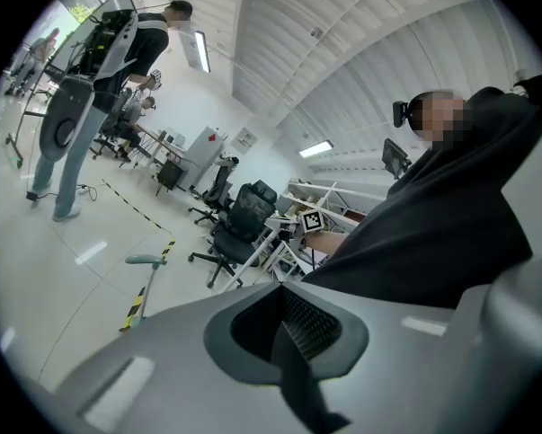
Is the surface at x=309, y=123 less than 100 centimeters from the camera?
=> no
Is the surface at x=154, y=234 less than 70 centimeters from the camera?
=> no
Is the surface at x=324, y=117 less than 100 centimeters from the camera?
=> no
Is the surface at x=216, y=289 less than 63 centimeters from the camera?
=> no
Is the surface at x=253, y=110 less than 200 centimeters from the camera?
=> no
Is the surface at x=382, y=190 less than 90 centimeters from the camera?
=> no
